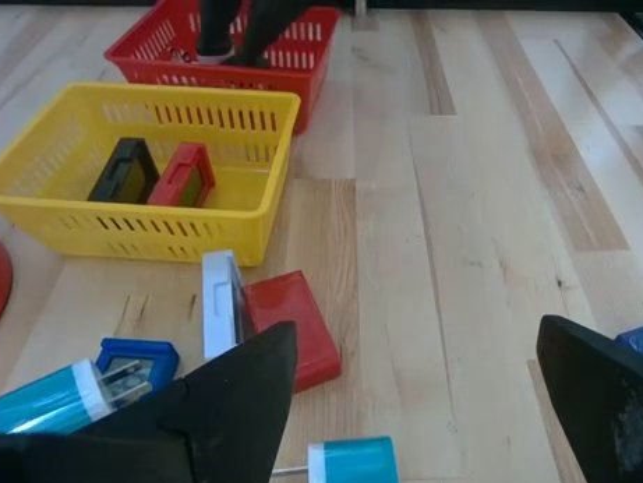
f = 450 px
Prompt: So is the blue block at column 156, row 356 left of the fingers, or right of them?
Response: Confirmed: left.

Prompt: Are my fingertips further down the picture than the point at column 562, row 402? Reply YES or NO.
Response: NO.

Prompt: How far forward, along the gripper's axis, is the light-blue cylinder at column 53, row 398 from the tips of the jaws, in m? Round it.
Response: Roughly 0.05 m.

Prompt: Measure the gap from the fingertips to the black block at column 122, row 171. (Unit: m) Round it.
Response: The black block at column 122, row 171 is 0.24 m away.

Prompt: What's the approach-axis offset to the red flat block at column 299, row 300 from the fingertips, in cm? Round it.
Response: 12 cm along the approach axis.

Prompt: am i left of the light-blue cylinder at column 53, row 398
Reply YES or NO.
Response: NO

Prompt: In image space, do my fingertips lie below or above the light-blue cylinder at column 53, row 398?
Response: In the photo, the fingertips are above the light-blue cylinder at column 53, row 398.

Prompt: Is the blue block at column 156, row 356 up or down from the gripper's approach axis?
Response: It's down.

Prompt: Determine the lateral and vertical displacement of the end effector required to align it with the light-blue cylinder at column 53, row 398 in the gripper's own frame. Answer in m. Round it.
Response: Shift 0.14 m left and 0.06 m down.

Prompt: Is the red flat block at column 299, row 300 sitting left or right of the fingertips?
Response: Left, judging by the image.

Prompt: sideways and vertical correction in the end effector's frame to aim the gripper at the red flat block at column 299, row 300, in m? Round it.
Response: You'd move 0.05 m left and 0.05 m down.

